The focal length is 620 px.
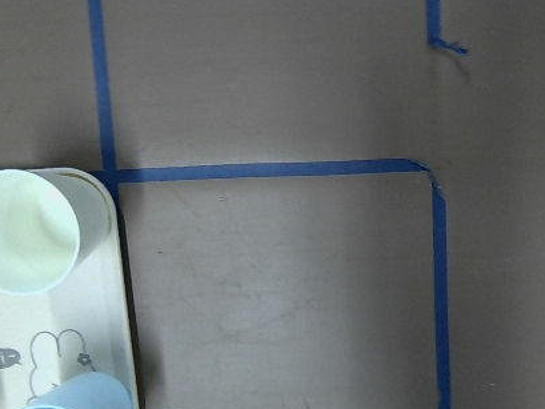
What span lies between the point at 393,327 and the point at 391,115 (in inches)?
6.21

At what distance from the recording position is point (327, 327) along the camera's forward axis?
464 mm

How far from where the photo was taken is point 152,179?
464mm

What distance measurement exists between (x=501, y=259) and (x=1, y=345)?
384 mm

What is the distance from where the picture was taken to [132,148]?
46.2cm

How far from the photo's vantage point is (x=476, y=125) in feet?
1.424

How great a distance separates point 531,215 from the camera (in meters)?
0.438

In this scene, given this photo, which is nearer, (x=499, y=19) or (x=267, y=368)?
(x=499, y=19)

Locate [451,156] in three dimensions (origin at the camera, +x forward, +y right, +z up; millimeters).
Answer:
(439, 129, 35)

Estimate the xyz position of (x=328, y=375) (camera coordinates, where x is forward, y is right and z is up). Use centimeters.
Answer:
(46.8, 4.3, -13.0)

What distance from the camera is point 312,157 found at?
44.9 centimetres

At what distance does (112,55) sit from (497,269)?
32.1 cm

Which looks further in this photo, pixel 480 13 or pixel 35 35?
pixel 35 35

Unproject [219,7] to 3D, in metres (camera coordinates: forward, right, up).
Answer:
(0.443, -0.037, 0.140)

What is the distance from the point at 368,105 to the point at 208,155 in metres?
0.122

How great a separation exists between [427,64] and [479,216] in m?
0.116

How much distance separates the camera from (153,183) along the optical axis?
46.4 cm

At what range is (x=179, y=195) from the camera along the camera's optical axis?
463mm

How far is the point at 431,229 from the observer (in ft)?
1.465

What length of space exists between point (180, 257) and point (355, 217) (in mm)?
134
